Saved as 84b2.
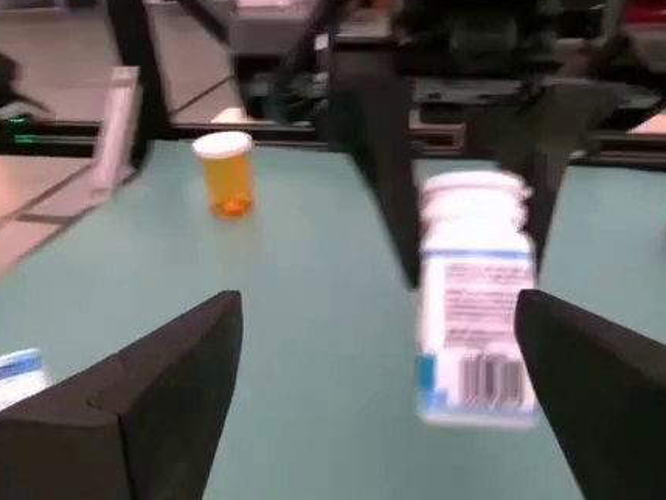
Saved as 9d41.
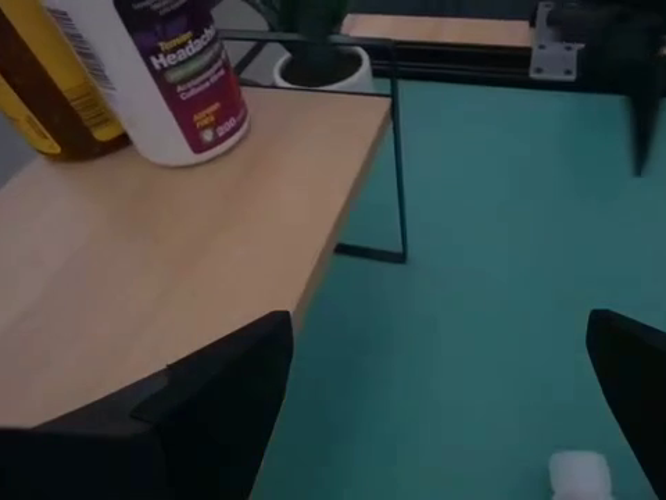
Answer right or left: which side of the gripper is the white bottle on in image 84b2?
right

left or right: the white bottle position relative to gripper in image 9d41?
left

